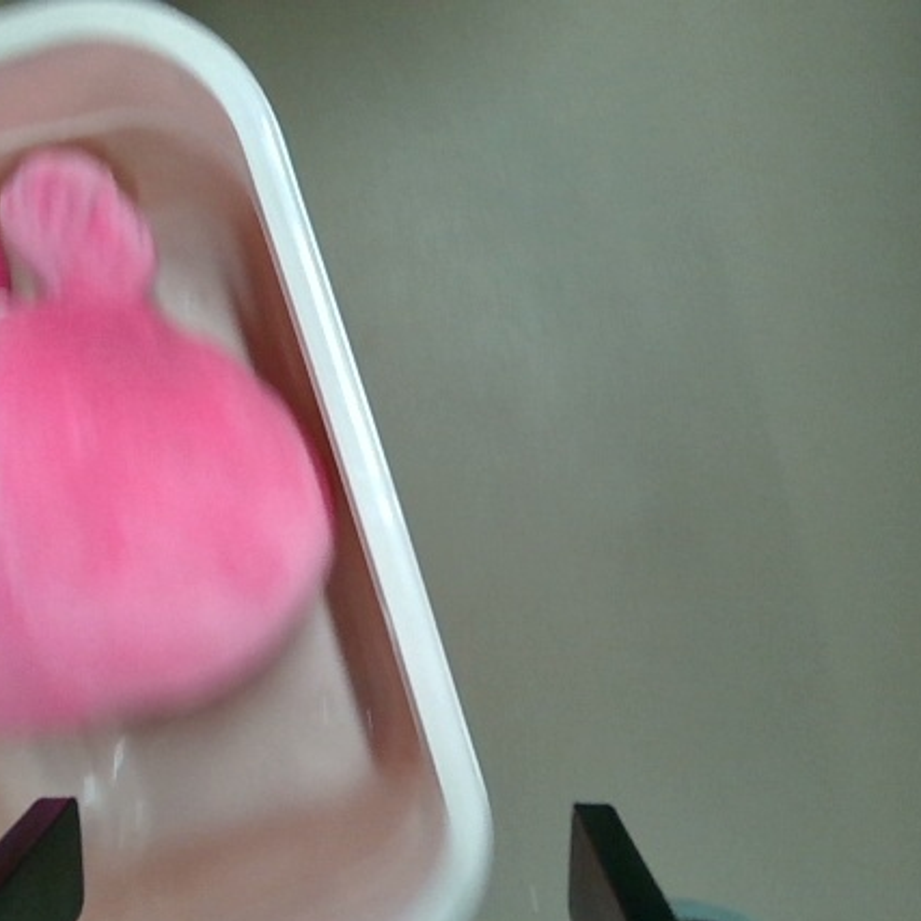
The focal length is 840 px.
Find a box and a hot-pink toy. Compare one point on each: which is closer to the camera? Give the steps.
Box: at (290, 835), depth: about 35.9 cm
Hot-pink toy: at (85, 529), depth: about 25.7 cm
Compare the depths: 25.7 < 35.9
Answer: hot-pink toy
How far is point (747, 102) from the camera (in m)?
0.395
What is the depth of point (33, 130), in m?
0.301
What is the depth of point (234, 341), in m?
0.372
